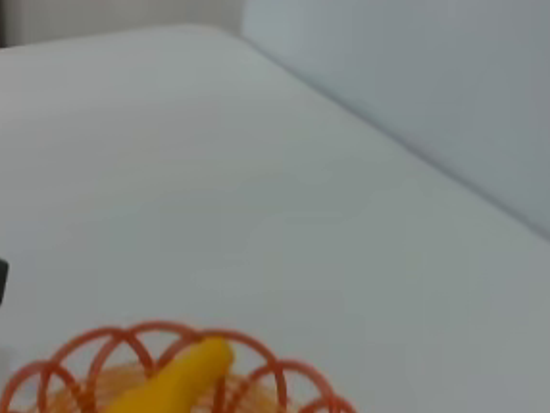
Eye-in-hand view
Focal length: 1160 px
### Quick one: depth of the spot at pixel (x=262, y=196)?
0.618 meters

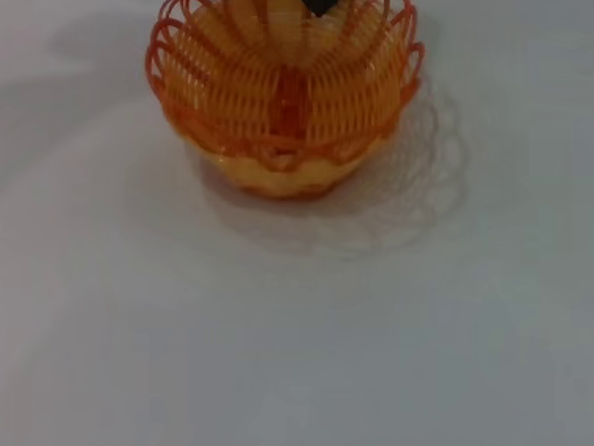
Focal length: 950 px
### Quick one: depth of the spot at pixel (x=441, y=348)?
0.332 meters

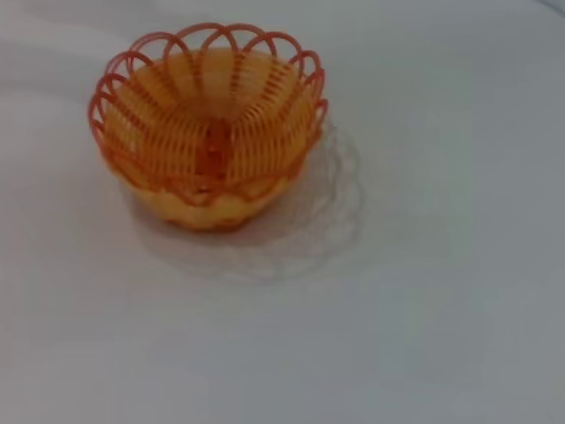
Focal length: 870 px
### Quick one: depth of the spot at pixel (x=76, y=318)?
0.375 meters

